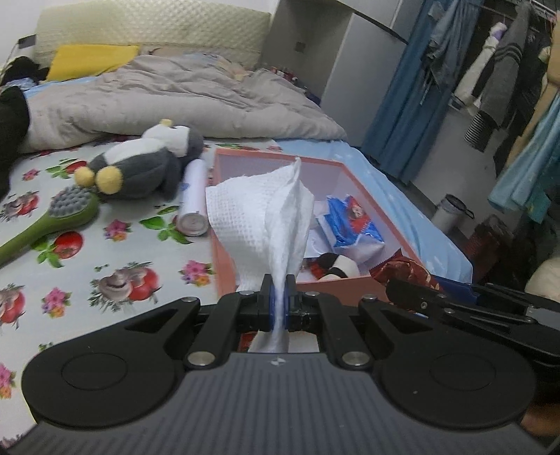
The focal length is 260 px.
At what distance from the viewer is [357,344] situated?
0.064 m

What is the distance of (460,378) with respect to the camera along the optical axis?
0.043 meters

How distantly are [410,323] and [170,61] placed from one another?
127.3 centimetres

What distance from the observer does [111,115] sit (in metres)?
0.581

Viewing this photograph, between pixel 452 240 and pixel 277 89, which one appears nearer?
pixel 277 89

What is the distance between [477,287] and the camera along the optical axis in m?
0.158

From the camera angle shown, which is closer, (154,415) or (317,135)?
(154,415)

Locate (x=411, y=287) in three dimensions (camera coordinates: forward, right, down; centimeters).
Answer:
(15.9, 9.0, 4.5)

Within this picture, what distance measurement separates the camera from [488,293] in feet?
0.490

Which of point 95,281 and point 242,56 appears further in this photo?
point 242,56

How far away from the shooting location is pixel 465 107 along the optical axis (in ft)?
4.062

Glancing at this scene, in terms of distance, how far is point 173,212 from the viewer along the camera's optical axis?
504mm

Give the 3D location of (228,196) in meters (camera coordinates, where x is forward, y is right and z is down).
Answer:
(0.194, -0.038, -0.019)

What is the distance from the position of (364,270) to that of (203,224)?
0.320 m

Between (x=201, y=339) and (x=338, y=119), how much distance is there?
7.606 feet

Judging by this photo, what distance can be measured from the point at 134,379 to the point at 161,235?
1.467 feet

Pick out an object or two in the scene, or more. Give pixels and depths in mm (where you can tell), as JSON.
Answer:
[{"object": "red packet", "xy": [402, 271], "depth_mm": 185}, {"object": "grey duvet", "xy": [175, 98], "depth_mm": 704}, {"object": "white can", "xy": [192, 199], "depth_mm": 469}, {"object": "pink box", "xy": [223, 259]}, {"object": "green brush", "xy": [59, 217], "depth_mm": 354}, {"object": "white paper towel", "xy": [266, 214], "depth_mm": 173}]

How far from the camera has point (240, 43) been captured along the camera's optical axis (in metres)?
1.657
